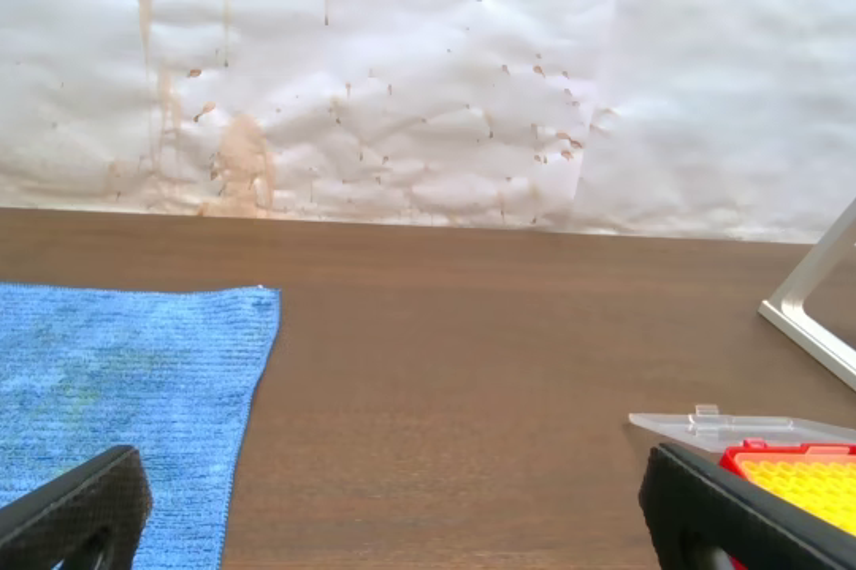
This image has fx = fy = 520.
[request] In this image, is the cloth located at (61, 398) less than 500 mm from the tips of the fingers? Write 1 for yes and 0 for no.
[reply] 1
